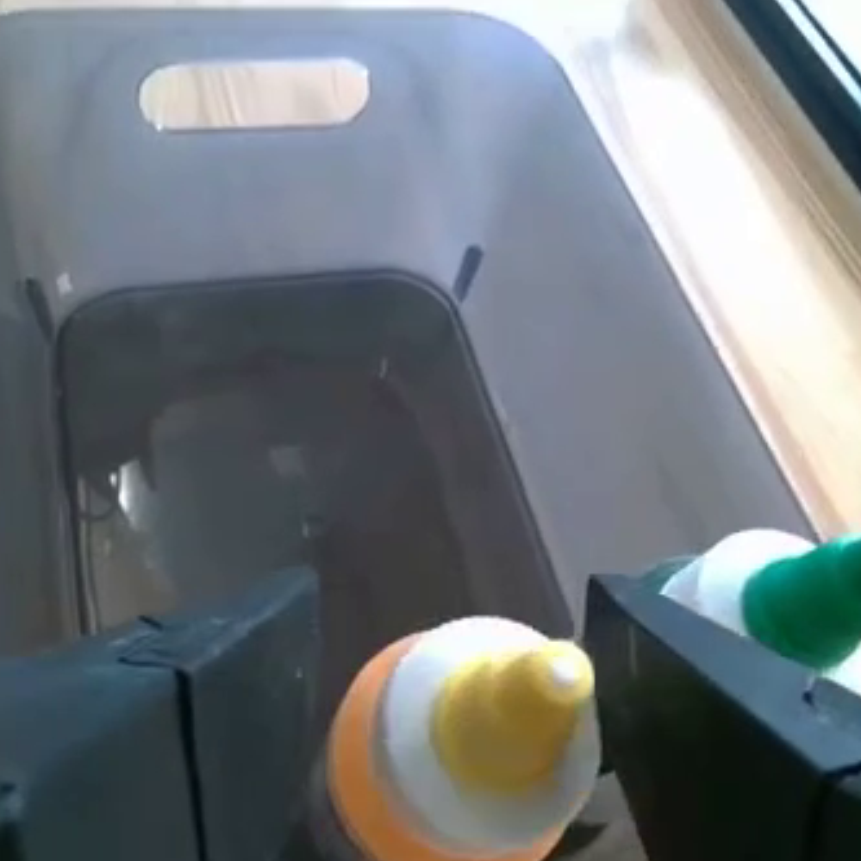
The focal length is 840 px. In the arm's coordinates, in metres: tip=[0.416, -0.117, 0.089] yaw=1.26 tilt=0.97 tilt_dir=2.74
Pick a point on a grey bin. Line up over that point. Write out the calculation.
Grey bin: pixel (265, 332)
Spot straight below the gripper: (459, 609)
Error right in the picture ≈ -0.033 m
Error up in the picture ≈ 0.124 m
Picture right, in the arm's axes = (cos(yaw), sin(yaw)) = (cos(1.26), sin(1.26)) = (0.306, 0.952)
Picture up, in the arm's axes = (-sin(yaw), cos(yaw)) = (-0.952, 0.306)
Move = error right × picture right + error up × picture up = -0.033 × (0.306, 0.952) + 0.124 × (-0.952, 0.306) = (-0.128, 0.007) m
Target = tip + move = (0.416, -0.117) + (-0.128, 0.007) = (0.288, -0.110) m
Length of the move = √((-0.128)² + 0.007²) = 0.128 m
Lined up before moving (within 0.02 m)? 0.128 ≥ 0.02, so no
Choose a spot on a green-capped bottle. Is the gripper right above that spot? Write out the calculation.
Green-capped bottle: pixel (823, 603)
Spot straight below the gripper: (459, 609)
Error right in the picture ≈ 0.042 m
Error up in the picture ≈ -0.003 m
Picture right, in the arm's axes = (cos(yaw), sin(yaw)) = (cos(1.26), sin(1.26)) = (0.306, 0.952)
Picture up, in the arm's axes = (-sin(yaw), cos(yaw)) = (-0.952, 0.306)
Move = error right × picture right + error up × picture up = 0.042 × (0.306, 0.952) + (-0.003) × (-0.952, 0.306) = (0.016, 0.039) m
Target = tip + move = (0.416, -0.117) + (0.016, 0.039) = (0.432, -0.078) m
Length of the move = √(0.016² + 0.039²) = 0.042 m
Lined up (within 0.02 m)? 0.042 ≥ 0.02, so no
